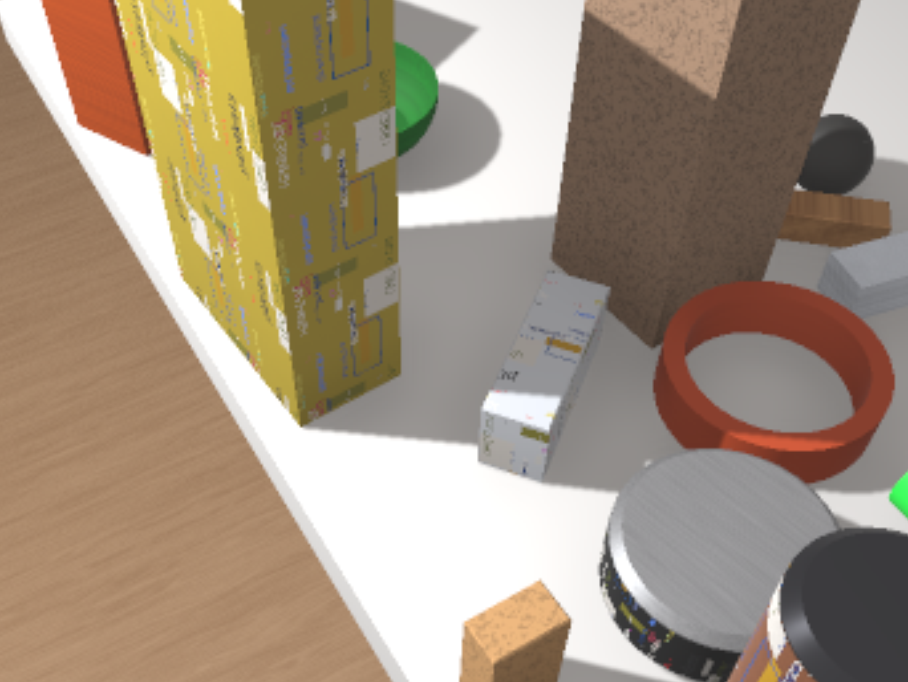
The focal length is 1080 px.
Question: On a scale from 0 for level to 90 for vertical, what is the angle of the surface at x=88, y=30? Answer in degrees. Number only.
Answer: 90

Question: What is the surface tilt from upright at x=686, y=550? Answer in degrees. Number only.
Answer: 90

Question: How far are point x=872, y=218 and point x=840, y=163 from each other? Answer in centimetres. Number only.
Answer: 3.1

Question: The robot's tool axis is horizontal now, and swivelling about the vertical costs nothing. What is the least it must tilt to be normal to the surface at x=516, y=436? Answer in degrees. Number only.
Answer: 1

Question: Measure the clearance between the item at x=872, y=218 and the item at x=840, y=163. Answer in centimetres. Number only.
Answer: 0.5

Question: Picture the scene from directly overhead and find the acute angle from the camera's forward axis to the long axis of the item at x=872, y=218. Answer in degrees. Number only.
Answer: 81

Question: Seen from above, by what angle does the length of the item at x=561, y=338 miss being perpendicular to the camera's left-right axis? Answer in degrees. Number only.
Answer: 19

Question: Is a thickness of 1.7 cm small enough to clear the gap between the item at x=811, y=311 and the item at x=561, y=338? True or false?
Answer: true

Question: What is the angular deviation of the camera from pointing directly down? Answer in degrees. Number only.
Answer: 42

